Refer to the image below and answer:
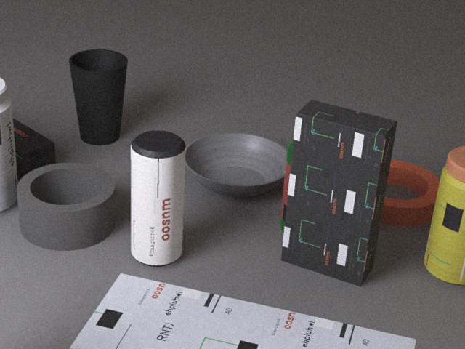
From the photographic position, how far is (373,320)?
0.838 metres

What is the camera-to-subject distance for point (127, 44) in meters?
1.416

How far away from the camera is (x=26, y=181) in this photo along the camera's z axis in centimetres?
93.3

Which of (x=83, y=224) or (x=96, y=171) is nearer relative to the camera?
(x=83, y=224)

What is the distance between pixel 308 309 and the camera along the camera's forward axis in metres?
0.847

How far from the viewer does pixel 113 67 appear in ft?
3.658

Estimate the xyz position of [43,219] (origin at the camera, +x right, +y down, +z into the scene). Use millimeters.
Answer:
(-193, 46, 892)

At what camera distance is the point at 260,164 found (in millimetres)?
1073

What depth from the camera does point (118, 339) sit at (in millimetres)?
794

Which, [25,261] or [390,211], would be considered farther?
[390,211]

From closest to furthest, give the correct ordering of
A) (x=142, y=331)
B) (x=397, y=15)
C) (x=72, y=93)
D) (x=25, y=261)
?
(x=142, y=331) → (x=25, y=261) → (x=72, y=93) → (x=397, y=15)

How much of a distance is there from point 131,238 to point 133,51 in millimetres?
565

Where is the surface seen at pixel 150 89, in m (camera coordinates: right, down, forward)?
(-0.119, -0.125, 1.271)

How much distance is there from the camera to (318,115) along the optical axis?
0.828 m

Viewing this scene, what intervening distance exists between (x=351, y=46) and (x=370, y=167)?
2.248 ft

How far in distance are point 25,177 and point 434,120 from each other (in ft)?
1.945

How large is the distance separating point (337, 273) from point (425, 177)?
0.711 ft
